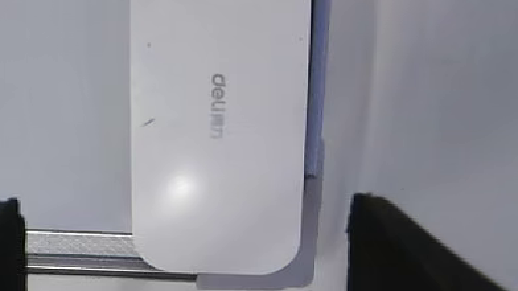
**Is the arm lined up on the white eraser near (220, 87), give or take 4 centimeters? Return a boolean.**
true

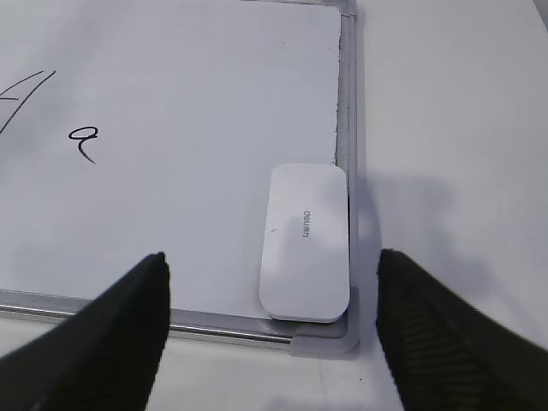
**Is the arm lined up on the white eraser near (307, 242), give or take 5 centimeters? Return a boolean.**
false

